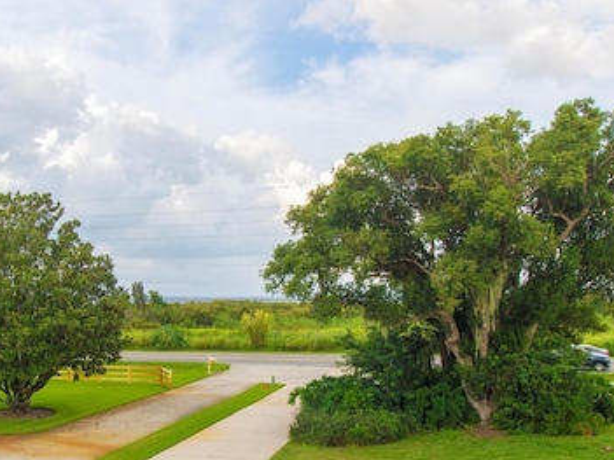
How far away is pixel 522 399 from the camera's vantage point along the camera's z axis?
15.2m

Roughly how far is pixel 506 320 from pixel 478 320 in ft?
3.86

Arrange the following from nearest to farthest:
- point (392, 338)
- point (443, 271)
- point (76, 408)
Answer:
point (443, 271) < point (392, 338) < point (76, 408)

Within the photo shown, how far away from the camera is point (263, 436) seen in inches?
630

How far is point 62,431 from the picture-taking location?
17.4 meters

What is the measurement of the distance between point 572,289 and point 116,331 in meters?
12.5

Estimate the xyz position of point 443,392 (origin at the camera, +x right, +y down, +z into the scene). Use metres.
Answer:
(3.27, 3.93, 16.29)

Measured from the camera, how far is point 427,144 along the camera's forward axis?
15216 mm

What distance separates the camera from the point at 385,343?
56.0 ft

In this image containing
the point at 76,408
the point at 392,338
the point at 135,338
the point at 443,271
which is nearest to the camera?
the point at 443,271

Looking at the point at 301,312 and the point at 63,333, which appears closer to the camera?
the point at 63,333

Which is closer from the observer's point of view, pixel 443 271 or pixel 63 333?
pixel 443 271

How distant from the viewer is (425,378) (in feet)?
55.2

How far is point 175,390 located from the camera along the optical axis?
2574 centimetres

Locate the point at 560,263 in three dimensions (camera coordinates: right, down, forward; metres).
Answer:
(5.59, 0.76, 15.36)

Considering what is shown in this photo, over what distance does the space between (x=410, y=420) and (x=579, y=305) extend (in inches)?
197

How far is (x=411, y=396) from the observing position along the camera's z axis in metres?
16.3

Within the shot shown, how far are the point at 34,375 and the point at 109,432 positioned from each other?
3079 mm

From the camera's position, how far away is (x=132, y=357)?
4084cm

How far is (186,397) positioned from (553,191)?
14.7 meters

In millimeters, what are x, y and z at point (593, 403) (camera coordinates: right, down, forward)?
(6754, 4115, 16226)

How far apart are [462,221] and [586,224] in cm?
297
